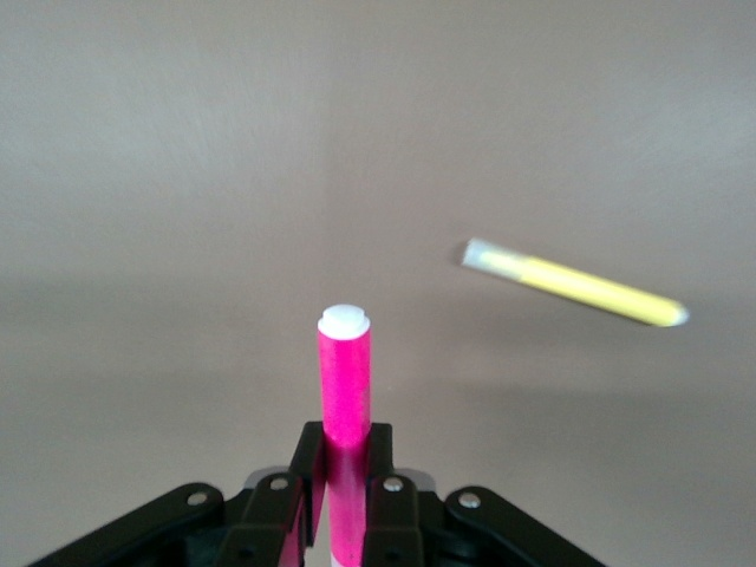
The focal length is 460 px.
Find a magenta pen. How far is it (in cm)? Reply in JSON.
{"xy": [343, 384], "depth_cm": 13.0}
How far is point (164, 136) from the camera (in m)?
0.266
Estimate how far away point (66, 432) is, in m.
0.298
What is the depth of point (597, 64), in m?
0.249
